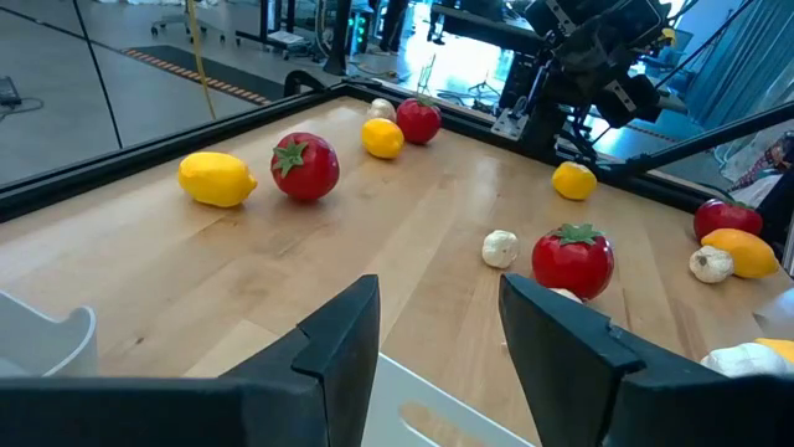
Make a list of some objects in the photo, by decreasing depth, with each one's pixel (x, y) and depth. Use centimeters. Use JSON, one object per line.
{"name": "white garlic bulb", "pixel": [380, 107], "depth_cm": 63.1}
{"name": "red tomato", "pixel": [418, 121], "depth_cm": 59.6}
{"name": "yellow lemon", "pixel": [571, 179], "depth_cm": 55.7}
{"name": "yellow lemon", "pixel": [382, 138], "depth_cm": 53.0}
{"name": "red tomato", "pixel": [715, 214], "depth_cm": 52.9}
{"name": "yellow lemon", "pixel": [752, 257], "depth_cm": 47.2}
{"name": "white garlic bulb", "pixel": [709, 265], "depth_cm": 44.5}
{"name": "white garlic bulb", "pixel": [500, 248], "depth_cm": 38.9}
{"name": "red tomato", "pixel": [305, 167], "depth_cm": 38.4}
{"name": "yellow lemon", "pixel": [221, 180], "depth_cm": 36.0}
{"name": "red tomato", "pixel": [578, 260], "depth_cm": 34.4}
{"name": "white garlic bulb", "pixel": [746, 359], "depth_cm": 28.2}
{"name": "white plastic container", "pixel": [32, 343], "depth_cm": 19.1}

